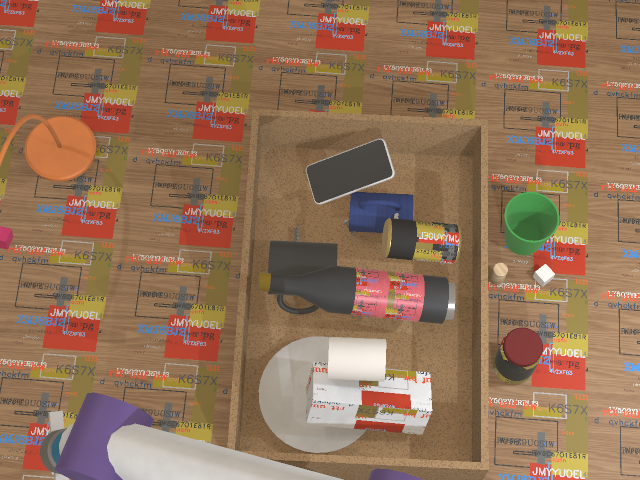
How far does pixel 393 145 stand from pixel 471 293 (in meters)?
0.30

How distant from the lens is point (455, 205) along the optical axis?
226.1cm

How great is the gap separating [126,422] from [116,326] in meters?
0.56

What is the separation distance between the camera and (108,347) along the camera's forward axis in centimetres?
215.8

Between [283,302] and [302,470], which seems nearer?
[302,470]

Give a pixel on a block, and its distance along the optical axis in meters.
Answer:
(543, 275), 2.190 meters

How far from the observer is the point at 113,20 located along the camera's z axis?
239.8cm

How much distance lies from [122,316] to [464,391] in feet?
1.92

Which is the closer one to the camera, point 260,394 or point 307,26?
point 260,394

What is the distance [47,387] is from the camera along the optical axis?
2.13 m

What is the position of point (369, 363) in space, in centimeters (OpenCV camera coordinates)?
(7.6, 18.9, 198.1)

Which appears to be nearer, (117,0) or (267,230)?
(267,230)

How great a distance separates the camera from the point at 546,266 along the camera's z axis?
7.207ft

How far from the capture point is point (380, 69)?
2.37 meters

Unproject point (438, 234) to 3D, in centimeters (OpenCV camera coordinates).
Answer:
(19.4, -0.9, 211.2)

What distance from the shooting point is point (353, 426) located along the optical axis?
2061 millimetres

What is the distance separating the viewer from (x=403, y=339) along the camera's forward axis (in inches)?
85.30

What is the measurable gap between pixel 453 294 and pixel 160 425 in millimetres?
527

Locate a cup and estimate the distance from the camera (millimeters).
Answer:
(529, 222), 2246 millimeters
